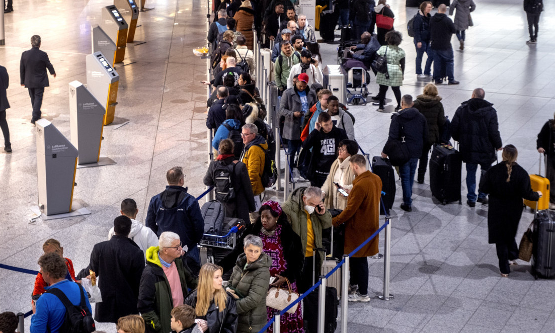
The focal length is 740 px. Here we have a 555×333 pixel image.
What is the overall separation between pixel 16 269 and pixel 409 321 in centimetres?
404

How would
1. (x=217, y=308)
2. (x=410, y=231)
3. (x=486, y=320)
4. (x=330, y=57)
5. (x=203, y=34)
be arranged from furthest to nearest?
1. (x=203, y=34)
2. (x=330, y=57)
3. (x=410, y=231)
4. (x=486, y=320)
5. (x=217, y=308)

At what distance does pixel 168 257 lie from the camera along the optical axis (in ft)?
20.1

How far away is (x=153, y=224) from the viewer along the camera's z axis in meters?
7.46

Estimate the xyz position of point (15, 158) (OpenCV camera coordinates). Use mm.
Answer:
(-4454, -133, 12549)

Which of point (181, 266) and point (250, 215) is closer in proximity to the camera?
point (181, 266)

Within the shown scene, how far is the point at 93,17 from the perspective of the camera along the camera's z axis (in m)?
26.8

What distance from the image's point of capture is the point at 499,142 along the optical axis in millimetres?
10598

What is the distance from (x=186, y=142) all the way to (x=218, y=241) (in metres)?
6.15

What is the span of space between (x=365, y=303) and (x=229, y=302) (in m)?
2.72

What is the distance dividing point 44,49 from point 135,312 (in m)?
16.1

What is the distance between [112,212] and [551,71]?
12.6 m

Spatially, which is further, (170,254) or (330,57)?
(330,57)

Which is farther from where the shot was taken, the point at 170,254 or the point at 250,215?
the point at 250,215

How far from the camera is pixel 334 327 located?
7405 mm

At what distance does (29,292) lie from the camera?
8172 mm

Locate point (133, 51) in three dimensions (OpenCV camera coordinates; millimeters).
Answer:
(-4267, -3412, 21788)

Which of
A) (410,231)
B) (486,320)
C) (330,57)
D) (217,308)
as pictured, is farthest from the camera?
(330,57)

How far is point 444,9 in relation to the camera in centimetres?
1704

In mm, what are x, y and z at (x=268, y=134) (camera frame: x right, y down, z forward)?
(-117, -442, 10081)

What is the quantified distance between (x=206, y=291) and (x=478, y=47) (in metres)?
17.4

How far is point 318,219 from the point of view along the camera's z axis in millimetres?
7469

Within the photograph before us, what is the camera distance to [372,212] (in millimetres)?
7976
